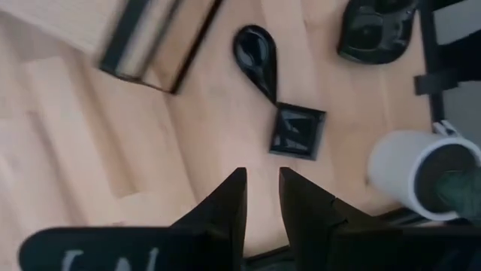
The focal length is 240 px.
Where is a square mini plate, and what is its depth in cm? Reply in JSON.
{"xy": [299, 120], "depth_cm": 29.7}
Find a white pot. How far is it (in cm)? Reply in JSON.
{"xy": [401, 150], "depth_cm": 27.7}
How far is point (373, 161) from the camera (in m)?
0.317
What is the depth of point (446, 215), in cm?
26.0
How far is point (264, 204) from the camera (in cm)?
31.9
